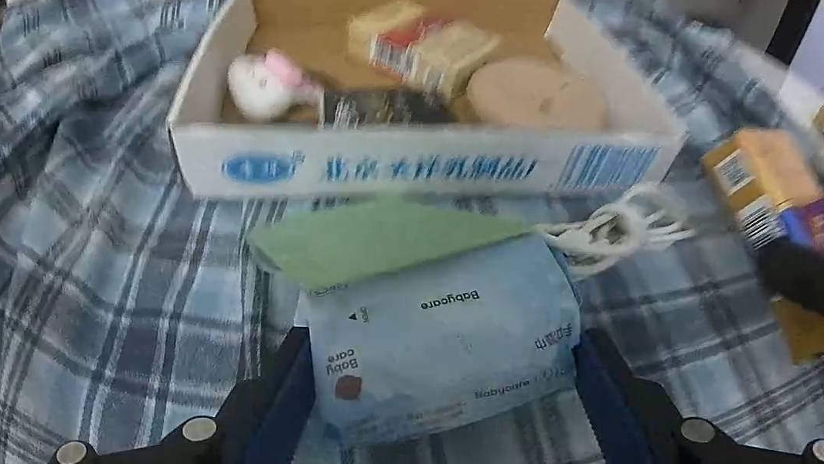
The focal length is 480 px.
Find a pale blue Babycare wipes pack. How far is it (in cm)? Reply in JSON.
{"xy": [458, 339], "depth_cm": 11.6}
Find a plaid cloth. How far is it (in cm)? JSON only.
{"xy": [107, 325], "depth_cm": 14.9}
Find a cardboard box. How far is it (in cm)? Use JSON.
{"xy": [226, 155], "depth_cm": 17.8}
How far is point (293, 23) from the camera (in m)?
0.315
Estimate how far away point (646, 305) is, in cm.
19.4
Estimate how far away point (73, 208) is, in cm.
17.1
